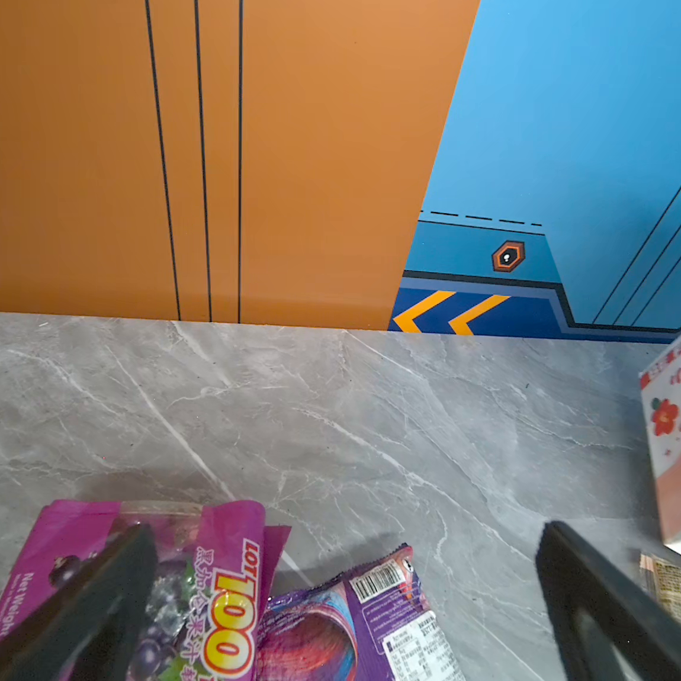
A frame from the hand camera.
**To center the gripper on the magenta packet located at [218, 549], go left or right?
(A) right
(B) left**
B

**how far ahead along the gripper direction is the magenta packet located at [218, 549]
(A) 3.2 cm
(B) 5.5 cm
(C) 9.7 cm
(D) 1.8 cm**
C

